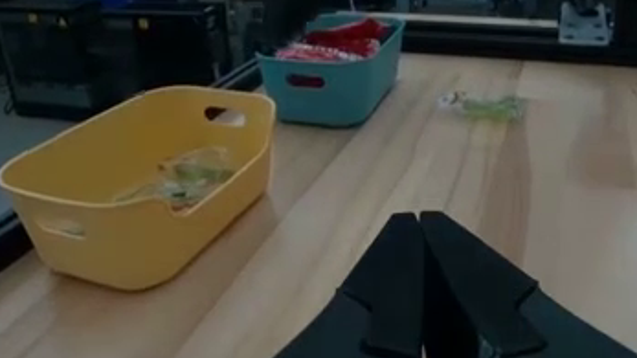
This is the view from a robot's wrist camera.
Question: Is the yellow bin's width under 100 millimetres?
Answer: No

